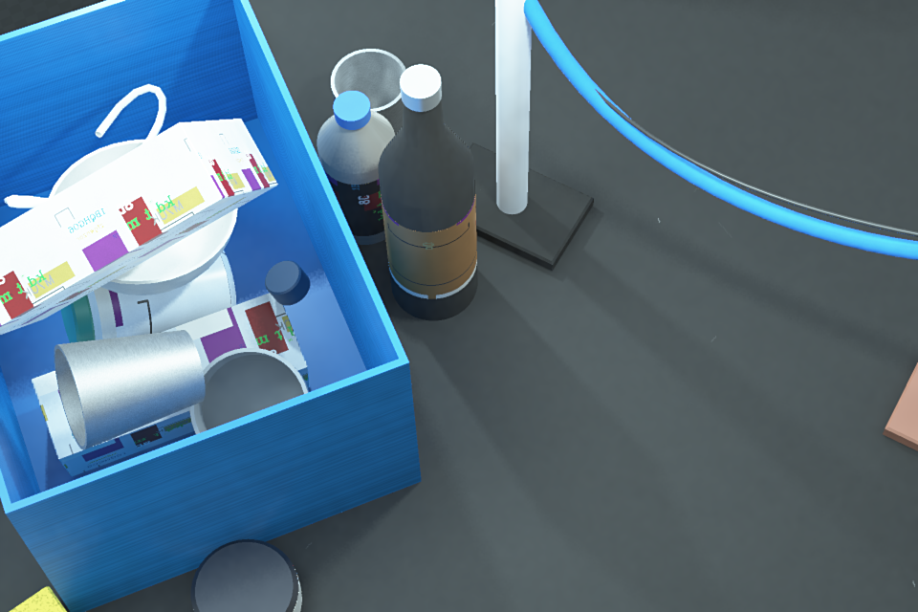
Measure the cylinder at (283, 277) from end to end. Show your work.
Real size ≈ 3.6 cm
Edges: (273, 265), (300, 299)
Apparent size = √((300 − 273)² + (299 − 265)²) = 43 px
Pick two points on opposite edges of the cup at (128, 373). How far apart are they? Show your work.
Real size ≈ 6.6 cm
Edges: (120, 338), (142, 426)
Apparent size = √((142 − 120)² + (426 − 338)²) = 91 px
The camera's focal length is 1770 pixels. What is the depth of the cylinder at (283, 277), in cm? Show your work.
Depth = focal length × real size / apparent size = 1770 × 3.6 / 43 = 148.2 cm
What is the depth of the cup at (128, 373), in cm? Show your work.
Depth = focal length × real size / apparent size = 1770 × 6.6 / 91 = 128.4 cm
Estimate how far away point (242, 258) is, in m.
1.569
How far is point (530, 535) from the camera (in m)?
1.443
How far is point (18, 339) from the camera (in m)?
1.535
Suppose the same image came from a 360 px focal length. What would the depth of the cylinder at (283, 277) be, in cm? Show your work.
Depth = focal length × real size / apparent size = 360 × 3.6 / 43 = 30.1 cm
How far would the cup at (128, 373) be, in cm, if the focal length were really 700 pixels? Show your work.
Depth = focal length × real size / apparent size = 700 × 6.6 / 91 = 50.8 cm
